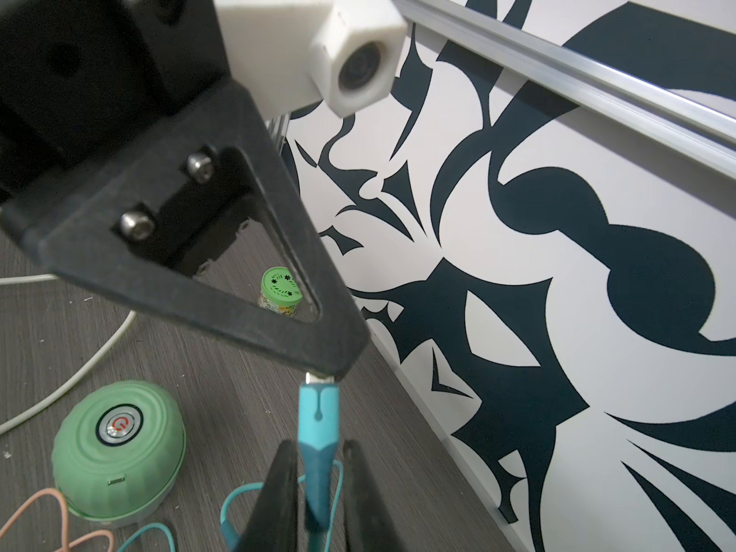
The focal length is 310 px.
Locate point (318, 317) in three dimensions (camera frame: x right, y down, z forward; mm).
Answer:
(-14, 10, 83)

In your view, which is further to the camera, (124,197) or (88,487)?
(88,487)

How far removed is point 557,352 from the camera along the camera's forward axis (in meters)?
0.379

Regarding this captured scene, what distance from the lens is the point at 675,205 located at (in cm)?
29.7

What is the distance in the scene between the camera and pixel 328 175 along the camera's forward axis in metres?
0.623

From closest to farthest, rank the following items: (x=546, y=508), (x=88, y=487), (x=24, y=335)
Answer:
(x=88, y=487) → (x=24, y=335) → (x=546, y=508)

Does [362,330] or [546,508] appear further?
[546,508]

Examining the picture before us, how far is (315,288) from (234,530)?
0.324 meters

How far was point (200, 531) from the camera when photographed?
0.890ft

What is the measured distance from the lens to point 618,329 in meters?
0.337

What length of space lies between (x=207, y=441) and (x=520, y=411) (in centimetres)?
37.9

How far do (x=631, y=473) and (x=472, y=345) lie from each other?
0.189 meters

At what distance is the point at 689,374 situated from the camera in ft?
1.005

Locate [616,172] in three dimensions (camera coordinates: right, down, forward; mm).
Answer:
(233, -91, 321)

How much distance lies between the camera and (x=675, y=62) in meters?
0.282

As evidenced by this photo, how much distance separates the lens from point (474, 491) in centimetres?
42.9

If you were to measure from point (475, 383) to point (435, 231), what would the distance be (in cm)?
21.0
